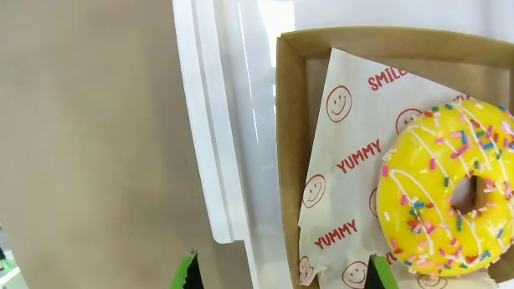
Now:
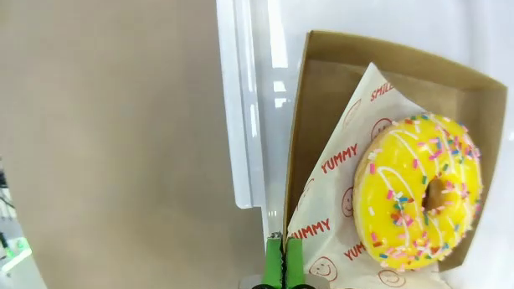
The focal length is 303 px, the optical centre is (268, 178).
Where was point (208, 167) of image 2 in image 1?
[182, 189]
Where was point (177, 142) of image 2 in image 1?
[148, 161]
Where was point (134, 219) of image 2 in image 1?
[111, 243]
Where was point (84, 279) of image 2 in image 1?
out of view
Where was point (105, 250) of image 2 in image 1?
[86, 274]
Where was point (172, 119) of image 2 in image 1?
[141, 135]
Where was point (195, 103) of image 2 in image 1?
[164, 116]
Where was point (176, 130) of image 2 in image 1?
[145, 147]
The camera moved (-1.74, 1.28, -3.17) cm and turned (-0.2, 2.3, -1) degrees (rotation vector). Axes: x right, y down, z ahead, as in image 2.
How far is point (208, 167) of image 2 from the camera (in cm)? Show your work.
Same point in image 1: (182, 189)
Lens distortion: small
With the camera's turn undone = (182, 189) rotated by (0.2, -2.3, 1) degrees = (169, 186)
Shift in x = 169 - 208 = -39 px
Pixels from centre = 169 - 268 = -99 px
Depth = (focal length · move right - pixels from centre · move ahead) / shift = (303 · (-1.74) - (-99) · (-3.17)) / (-39) = (-527.22 - 313.83) / (-39) = -841.05 / (-39) = 21.6 cm
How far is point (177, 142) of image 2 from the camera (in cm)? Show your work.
Same point in image 1: (148, 161)
Lens distortion: too large to triangulate
Depth ≈ 20.6 cm
